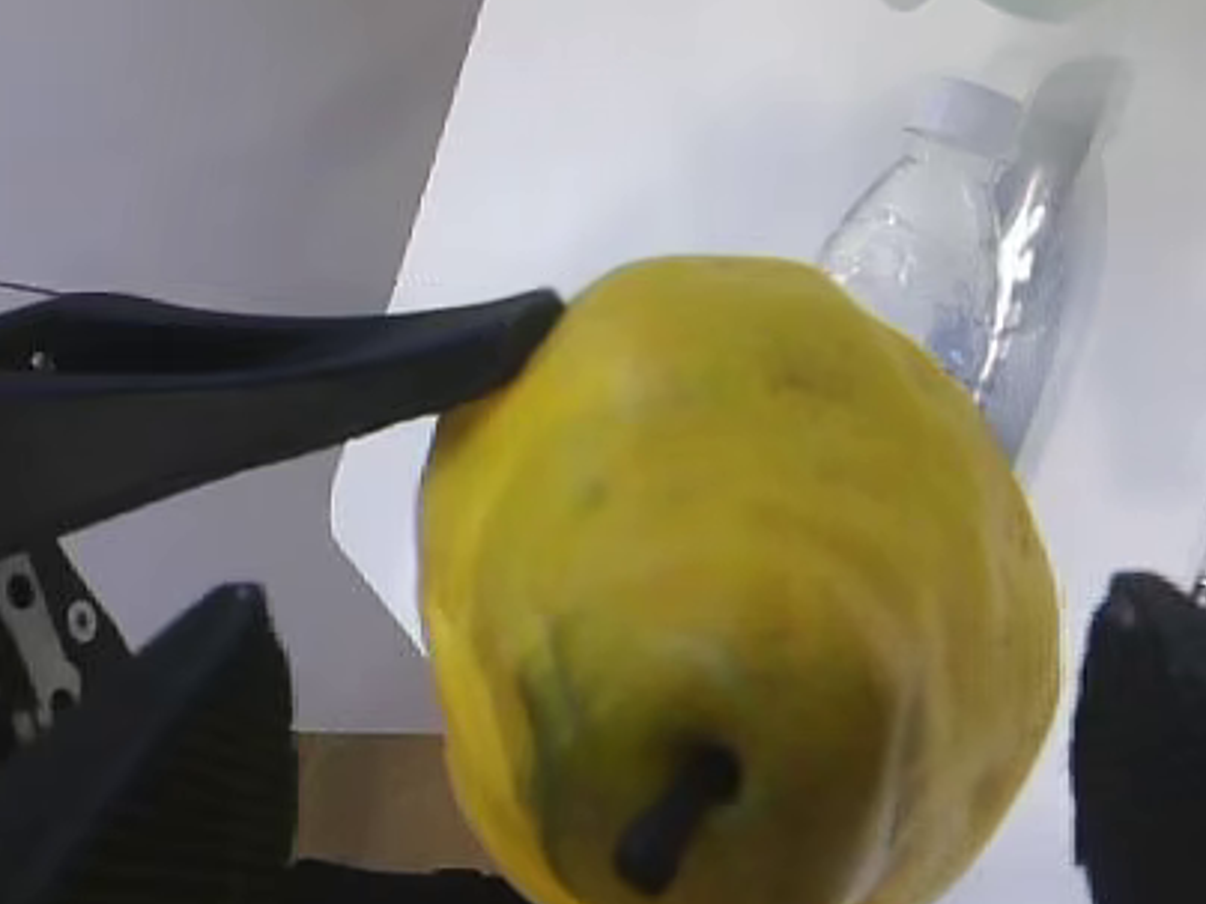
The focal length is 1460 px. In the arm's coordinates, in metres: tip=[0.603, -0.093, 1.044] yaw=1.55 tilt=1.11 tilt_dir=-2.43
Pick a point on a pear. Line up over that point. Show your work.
Pear: at (741, 583)
Where the gripper would land: (672, 622)
Offset right in the picture ≈ 0.008 m
Offset up in the picture ≈ 0.002 m
Picture right, in the arm's axes = (cos(yaw), sin(yaw)) = (cos(1.55), sin(1.55)) = (0.021, 1.000)
Picture up, in the arm's axes = (-sin(yaw), cos(yaw)) = (-1.000, 0.021)
Move = offset right × picture right + offset up × picture up = 0.008 × (0.021, 1.000) + 0.002 × (-1.000, 0.021) = (-0.002, 0.008) m
New position = tip + move = (0.603, -0.093) + (-0.002, 0.008) = (0.601, -0.085) m
Distance to move = √((-0.002)² + 0.008²) = 0.008 m
Already lined up (within 0.02 m)? 0.008 < 0.02, so yes
